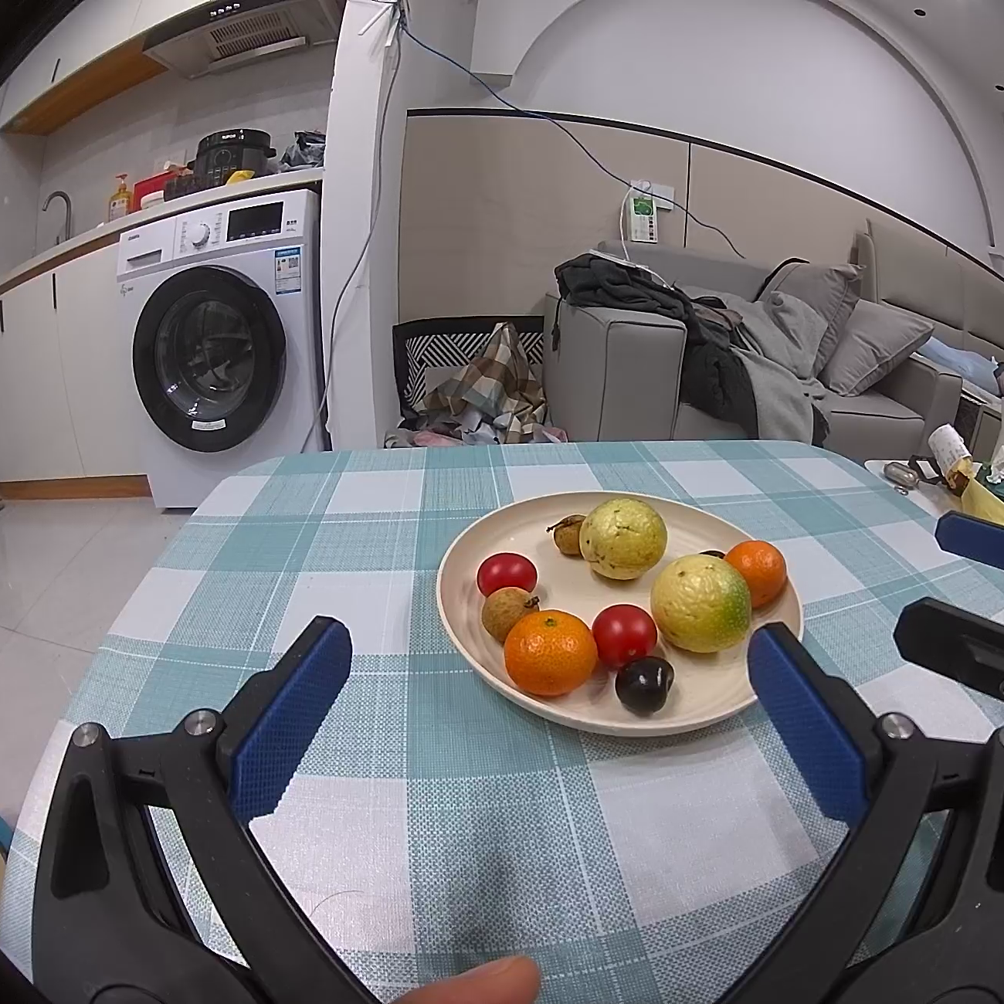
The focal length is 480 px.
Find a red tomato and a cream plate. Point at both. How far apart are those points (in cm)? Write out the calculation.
Red tomato: at (503, 570), depth ≈ 24.6 cm
Cream plate: at (713, 688), depth ≈ 20.2 cm
Offset in the image plane ≈ 11.5 cm
Depth offset = 24.6 - 20.2 = 4.4 cm
Straight-line distance = √(offset in the image plane² + depth offset²) = √(11.5² + 4.4²) = 12.3 cm
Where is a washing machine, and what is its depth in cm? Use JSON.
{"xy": [219, 287], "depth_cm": 84.8}
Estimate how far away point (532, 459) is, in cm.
44.8
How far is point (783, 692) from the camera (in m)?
0.078
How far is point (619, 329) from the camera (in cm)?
91.1
